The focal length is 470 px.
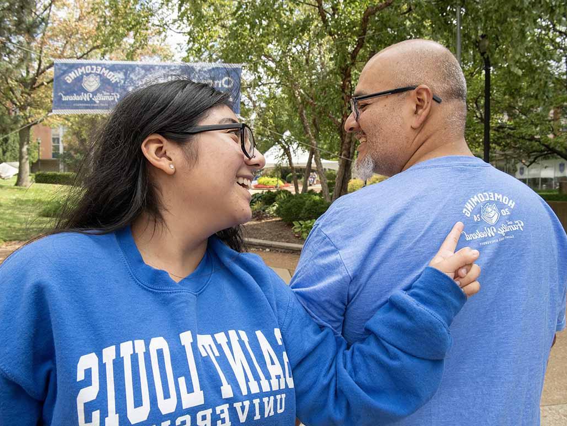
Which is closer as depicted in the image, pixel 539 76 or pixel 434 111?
pixel 434 111

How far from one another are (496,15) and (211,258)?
270 inches

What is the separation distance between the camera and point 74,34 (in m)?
21.9

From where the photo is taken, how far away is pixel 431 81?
66.3 inches

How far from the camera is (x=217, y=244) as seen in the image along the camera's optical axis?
157 centimetres

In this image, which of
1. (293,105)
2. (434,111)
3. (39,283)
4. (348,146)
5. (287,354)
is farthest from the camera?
(293,105)

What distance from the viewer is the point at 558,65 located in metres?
11.9

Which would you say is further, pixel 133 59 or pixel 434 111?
pixel 133 59

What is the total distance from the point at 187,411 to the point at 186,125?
0.80 m

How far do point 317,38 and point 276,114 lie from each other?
23.9 ft

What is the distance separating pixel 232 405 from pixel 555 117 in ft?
52.9

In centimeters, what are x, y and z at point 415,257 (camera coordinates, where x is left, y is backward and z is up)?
(-39, -136, -13)

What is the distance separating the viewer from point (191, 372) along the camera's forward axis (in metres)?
1.17

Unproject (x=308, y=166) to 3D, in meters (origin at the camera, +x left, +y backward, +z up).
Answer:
(-1.19, -22.46, 2.26)

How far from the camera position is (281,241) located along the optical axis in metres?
10.8

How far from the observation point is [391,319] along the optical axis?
4.18 feet

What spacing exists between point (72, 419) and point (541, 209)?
147 cm

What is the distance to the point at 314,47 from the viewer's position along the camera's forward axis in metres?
13.7

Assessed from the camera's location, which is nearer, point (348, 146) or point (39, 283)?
point (39, 283)

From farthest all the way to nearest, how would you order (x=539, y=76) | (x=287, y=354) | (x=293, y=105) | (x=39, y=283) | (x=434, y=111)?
(x=293, y=105)
(x=539, y=76)
(x=434, y=111)
(x=287, y=354)
(x=39, y=283)

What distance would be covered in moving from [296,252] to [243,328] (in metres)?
8.42

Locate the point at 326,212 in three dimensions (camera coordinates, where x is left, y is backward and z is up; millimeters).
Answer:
(-147, -1574, 1)

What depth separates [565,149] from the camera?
14.4 meters
